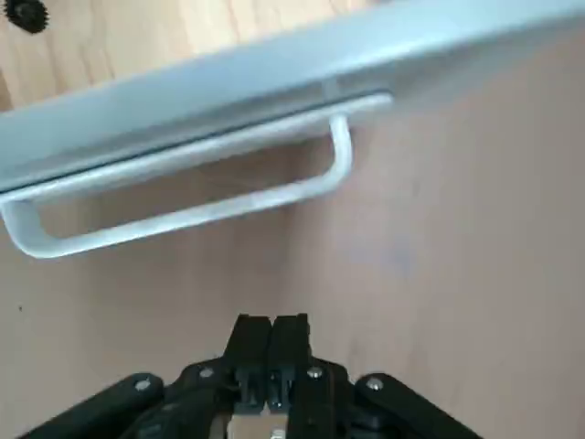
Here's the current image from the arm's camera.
What's the distance to pixel (370, 201) from the camera position? -> About 40.3 centimetres.
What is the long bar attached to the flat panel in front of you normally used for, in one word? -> Pulling
Compute the depth of the pale bar handle seen at (182, 215) in camera coordinates. -> About 15.9 centimetres.
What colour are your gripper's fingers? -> Black
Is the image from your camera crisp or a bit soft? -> It is a bit soft and blurry.
